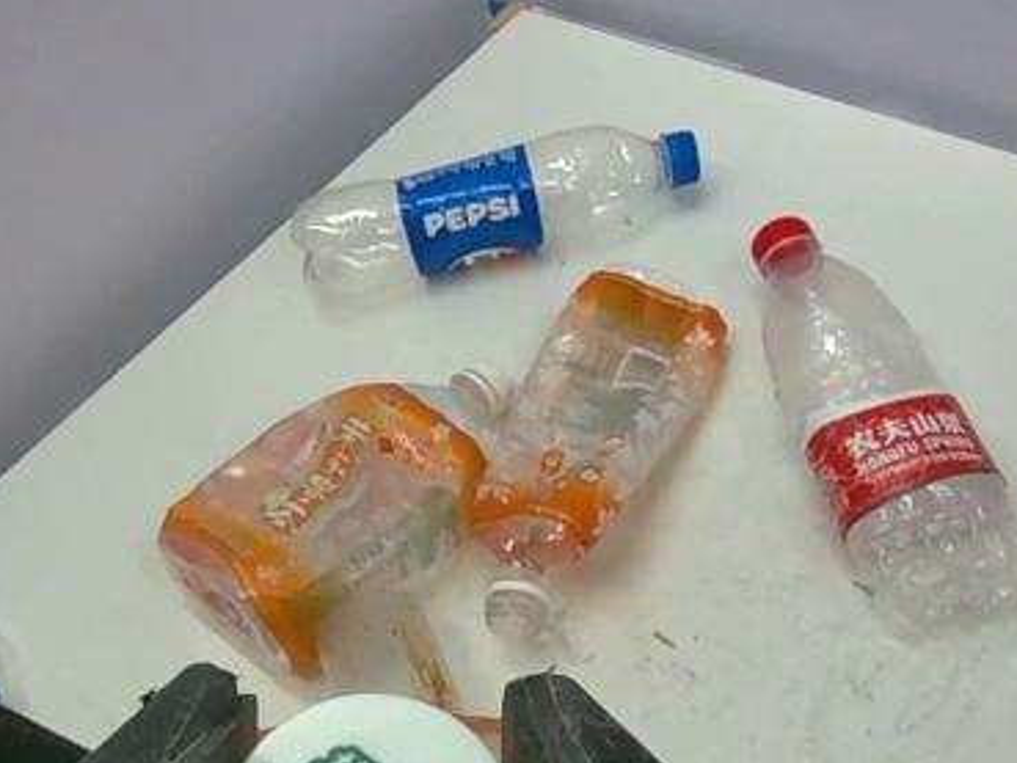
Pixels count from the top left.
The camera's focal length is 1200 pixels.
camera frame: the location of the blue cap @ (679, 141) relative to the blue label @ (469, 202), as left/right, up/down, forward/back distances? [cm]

11.7cm to the right, 3.4cm up and 0.2cm back

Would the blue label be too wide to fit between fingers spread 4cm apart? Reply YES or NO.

YES

